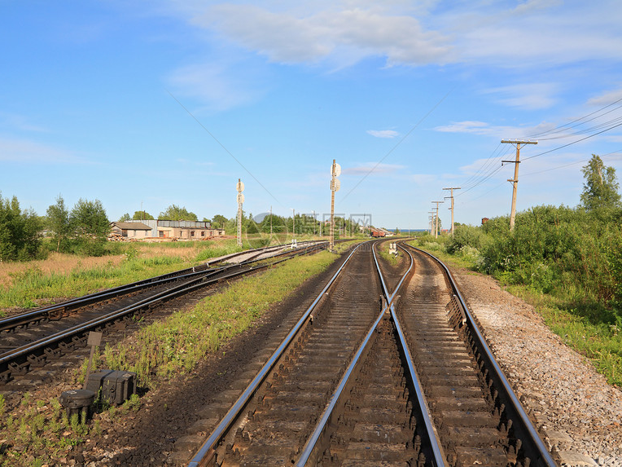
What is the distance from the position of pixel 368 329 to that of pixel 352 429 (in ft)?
15.8

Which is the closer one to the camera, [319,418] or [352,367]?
[319,418]

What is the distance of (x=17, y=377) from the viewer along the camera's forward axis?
671 cm

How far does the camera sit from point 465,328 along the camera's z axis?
9701 millimetres

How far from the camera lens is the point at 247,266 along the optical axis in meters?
25.3

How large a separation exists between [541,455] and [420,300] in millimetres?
9802

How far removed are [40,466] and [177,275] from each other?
16.3m

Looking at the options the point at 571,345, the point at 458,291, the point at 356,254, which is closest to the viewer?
the point at 571,345

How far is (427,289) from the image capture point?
634 inches

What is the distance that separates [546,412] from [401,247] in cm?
4510

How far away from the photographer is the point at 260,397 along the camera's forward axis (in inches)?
219

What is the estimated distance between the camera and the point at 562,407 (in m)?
5.74

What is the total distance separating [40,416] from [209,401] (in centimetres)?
203

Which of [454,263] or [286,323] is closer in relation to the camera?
[286,323]

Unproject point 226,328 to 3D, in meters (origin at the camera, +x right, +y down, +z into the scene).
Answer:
(-1.98, 2.24, 9.77)

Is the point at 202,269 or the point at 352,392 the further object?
the point at 202,269

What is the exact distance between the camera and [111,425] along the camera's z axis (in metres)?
5.18

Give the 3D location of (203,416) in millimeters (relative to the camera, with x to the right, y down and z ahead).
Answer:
(-1351, 2304, 5259)

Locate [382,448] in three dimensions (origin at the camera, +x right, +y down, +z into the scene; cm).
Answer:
(76, 228, 443)

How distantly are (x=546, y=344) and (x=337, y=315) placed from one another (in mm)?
4913

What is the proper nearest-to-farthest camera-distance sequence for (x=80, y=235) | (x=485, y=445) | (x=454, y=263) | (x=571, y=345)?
(x=485, y=445) → (x=571, y=345) → (x=454, y=263) → (x=80, y=235)

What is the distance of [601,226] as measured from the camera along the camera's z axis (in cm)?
1963

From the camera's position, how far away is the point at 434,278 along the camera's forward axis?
782 inches
